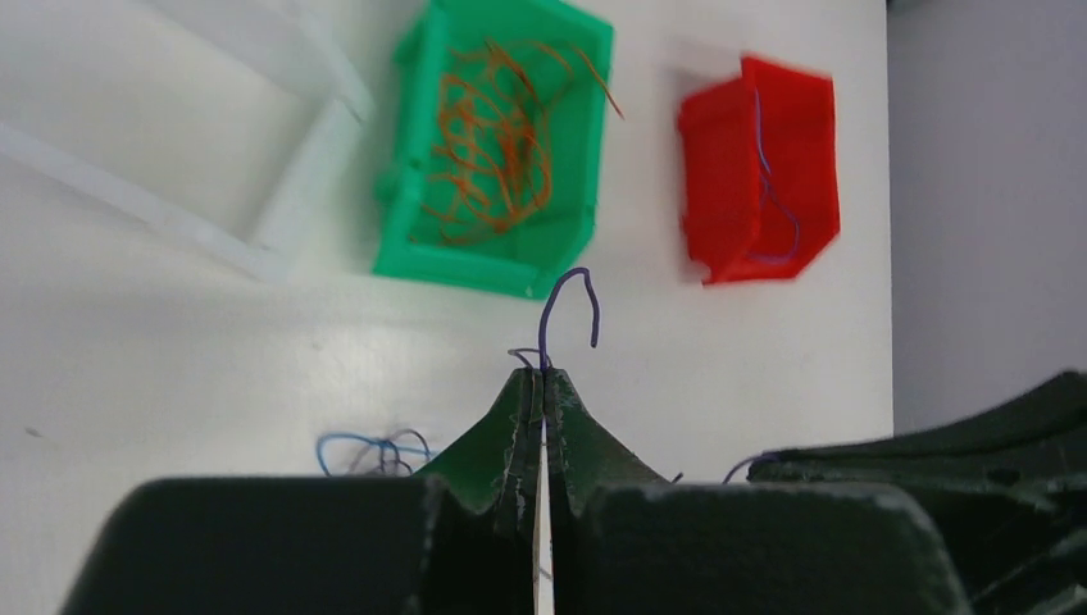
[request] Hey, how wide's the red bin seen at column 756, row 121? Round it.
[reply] approximately 13 cm
